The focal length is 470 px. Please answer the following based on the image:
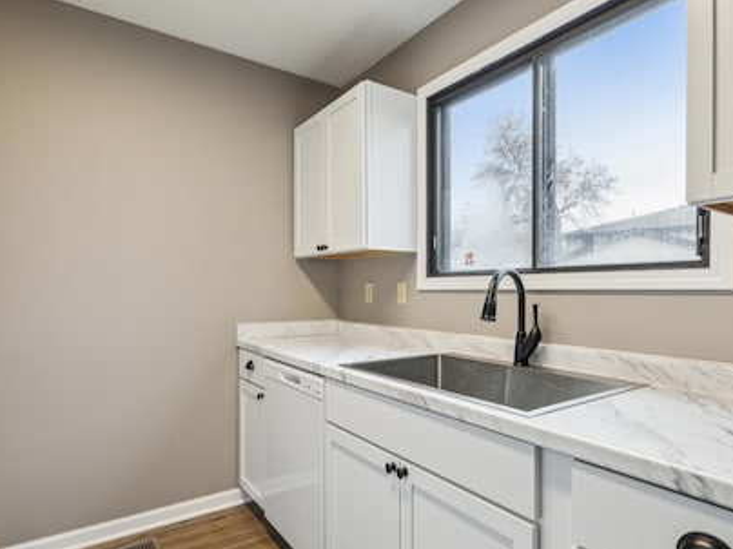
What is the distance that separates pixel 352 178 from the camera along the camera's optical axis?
230cm

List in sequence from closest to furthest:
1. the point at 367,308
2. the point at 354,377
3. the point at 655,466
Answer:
the point at 655,466 → the point at 354,377 → the point at 367,308

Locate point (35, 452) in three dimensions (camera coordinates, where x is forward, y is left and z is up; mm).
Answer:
(2135, 1451, -790)

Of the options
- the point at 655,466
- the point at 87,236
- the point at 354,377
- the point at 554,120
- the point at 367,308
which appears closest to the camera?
the point at 655,466

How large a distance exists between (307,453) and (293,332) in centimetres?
108

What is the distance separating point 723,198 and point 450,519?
0.98m

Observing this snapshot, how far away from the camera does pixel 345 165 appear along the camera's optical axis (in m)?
2.36

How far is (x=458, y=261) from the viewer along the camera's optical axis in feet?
7.32

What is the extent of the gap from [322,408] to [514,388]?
2.31 ft

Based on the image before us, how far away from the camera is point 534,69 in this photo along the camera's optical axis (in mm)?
1848

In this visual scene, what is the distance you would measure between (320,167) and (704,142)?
1.89 meters

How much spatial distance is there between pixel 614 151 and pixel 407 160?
1005 mm

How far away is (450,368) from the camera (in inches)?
75.7

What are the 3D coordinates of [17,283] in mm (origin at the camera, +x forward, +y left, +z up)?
(2142, 1504, -47)

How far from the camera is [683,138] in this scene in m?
1.39

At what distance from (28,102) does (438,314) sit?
205cm

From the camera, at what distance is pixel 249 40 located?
2.54 m

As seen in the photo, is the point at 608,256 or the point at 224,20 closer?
the point at 608,256

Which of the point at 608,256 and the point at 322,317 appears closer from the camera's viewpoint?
the point at 608,256

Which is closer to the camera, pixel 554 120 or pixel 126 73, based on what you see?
pixel 554 120

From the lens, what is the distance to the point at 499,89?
204 cm

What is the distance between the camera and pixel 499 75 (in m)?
2.01

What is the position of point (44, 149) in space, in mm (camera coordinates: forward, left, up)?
(2227, 1425, 550)
